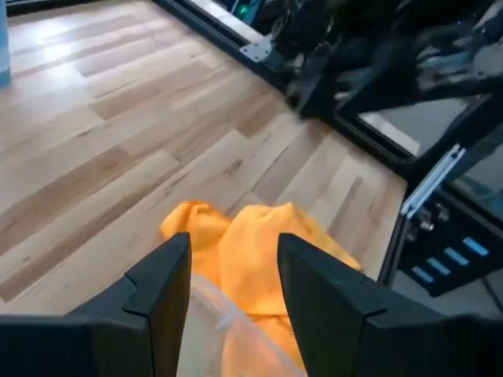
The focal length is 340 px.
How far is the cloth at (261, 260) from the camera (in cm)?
42.2
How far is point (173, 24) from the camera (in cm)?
74.5
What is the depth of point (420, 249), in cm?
72.0
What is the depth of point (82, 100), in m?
0.511
